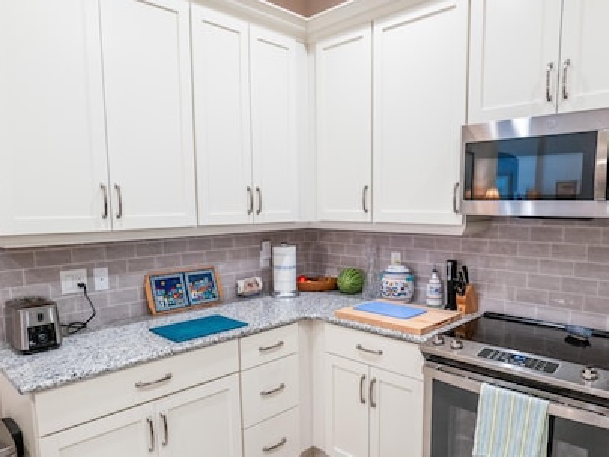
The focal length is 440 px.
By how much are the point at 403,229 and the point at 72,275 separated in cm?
167

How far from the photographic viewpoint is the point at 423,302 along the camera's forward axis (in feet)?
8.32

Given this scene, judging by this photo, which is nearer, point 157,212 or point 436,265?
point 157,212

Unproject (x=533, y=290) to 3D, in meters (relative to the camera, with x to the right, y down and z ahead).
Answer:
(1.13, 0.31, 2.15)

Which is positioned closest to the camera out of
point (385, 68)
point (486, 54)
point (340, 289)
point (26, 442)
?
point (26, 442)

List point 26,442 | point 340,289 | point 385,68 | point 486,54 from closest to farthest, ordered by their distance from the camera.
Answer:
1. point 26,442
2. point 486,54
3. point 385,68
4. point 340,289

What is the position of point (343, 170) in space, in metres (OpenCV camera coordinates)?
(0.23, -0.33, 2.59)

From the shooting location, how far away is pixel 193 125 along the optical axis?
224 cm

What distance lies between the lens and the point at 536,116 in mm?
1819

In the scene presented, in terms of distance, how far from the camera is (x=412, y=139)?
226 cm

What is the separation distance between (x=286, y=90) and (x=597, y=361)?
2.06m

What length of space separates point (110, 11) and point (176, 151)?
2.02 ft

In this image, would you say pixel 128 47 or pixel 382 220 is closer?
pixel 128 47

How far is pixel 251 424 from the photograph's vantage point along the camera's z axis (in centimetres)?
218

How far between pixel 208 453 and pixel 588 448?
5.07ft

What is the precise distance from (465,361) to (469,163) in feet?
2.90

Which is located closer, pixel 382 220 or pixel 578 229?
pixel 578 229

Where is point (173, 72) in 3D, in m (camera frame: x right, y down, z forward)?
(-0.61, -0.72, 2.16)

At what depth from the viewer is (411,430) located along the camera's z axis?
200 cm

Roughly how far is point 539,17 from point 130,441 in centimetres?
236

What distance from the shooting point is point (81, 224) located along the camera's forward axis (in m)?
1.89

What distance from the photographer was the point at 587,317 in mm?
1982

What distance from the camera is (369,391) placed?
215 centimetres
